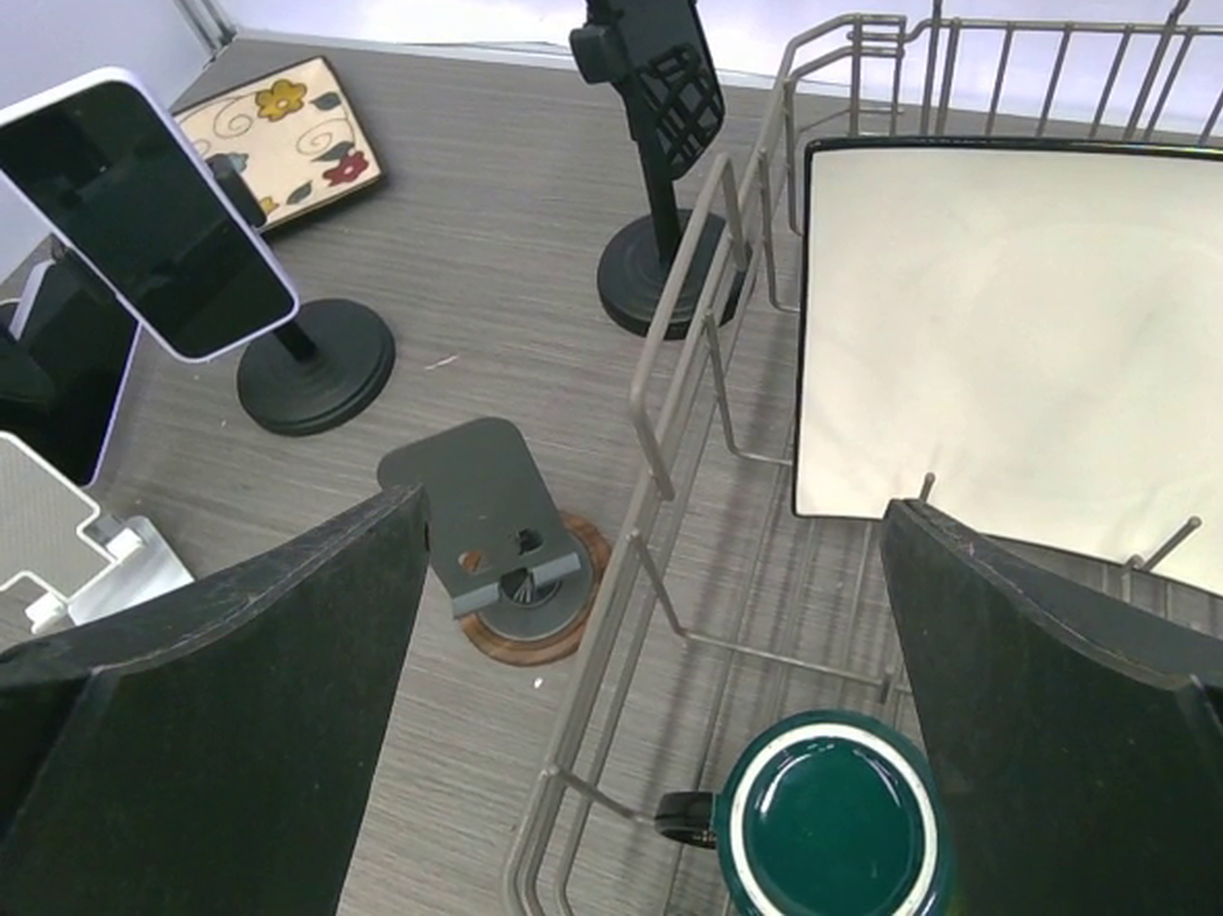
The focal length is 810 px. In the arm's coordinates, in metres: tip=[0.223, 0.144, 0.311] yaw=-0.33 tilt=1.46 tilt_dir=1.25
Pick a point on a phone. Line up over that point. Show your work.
Phone: pixel (104, 164)
Where the gripper would land: (750, 788)
Error right in the picture ≈ -0.269 m
Error up in the picture ≈ 0.234 m
Picture right, in the arm's axes = (cos(yaw), sin(yaw)) = (cos(-0.33), sin(-0.33)) = (0.946, -0.324)
Picture up, in the arm's axes = (-sin(yaw), cos(yaw)) = (0.324, 0.946)
Move = error right × picture right + error up × picture up = -0.269 × (0.946, -0.324) + 0.234 × (0.324, 0.946) = (-0.179, 0.309) m
Goal = tip + move = (0.223, 0.144) + (-0.179, 0.309) = (0.044, 0.453) m
Length of the move = √((-0.179)² + 0.309²) = 0.357 m
Lined up before moving (within 0.02 m)? 0.357 ≥ 0.02, so no
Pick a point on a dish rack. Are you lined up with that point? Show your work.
Dish rack: pixel (738, 616)
Where the gripper would land: (750, 788)
Error right in the picture ≈ -0.001 m
Error up in the picture ≈ 0.086 m
Picture right, in the arm's axes = (cos(yaw), sin(yaw)) = (cos(-0.33), sin(-0.33)) = (0.946, -0.324)
Picture up, in the arm's axes = (-sin(yaw), cos(yaw)) = (0.324, 0.946)
Move = error right × picture right + error up × picture up = -0.001 × (0.946, -0.324) + 0.086 × (0.324, 0.946) = (0.027, 0.082) m
Goal = tip + move = (0.223, 0.144) + (0.027, 0.082) = (0.250, 0.226) m
Length of the move = √(0.027² + 0.082²) = 0.086 m
Lined up (within 0.02 m)? 0.086 ≥ 0.02, so no
